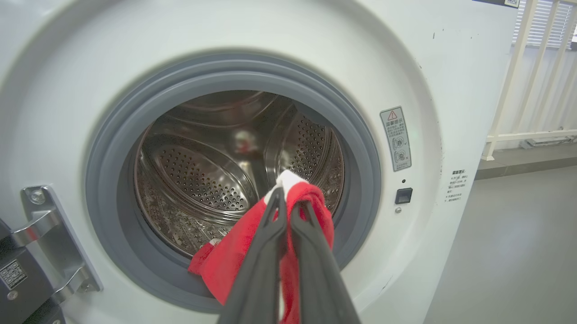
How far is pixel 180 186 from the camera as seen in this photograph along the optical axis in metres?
0.605

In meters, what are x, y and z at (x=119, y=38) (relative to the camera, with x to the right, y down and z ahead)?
(-0.134, -0.108, 0.166)

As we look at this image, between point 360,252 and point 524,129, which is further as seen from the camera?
point 524,129

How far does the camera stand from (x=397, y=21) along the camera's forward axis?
0.186 metres

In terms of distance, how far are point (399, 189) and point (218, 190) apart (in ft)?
1.581

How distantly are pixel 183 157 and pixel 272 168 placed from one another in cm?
23.6

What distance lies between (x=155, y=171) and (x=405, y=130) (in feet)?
1.869

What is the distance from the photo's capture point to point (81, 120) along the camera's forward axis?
0.184 meters

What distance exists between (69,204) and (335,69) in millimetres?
295

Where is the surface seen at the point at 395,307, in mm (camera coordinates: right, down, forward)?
(177, 222, 359)

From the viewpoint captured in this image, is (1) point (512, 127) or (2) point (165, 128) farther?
(1) point (512, 127)

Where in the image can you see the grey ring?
(361, 180)

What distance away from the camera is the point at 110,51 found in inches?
6.63

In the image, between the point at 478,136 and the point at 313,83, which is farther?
the point at 478,136

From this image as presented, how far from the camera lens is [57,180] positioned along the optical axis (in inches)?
7.85

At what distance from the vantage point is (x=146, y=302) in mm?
276

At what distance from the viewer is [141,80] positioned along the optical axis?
18.3cm

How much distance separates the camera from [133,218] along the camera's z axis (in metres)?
0.260

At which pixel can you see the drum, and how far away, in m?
(203, 180), 0.605 m
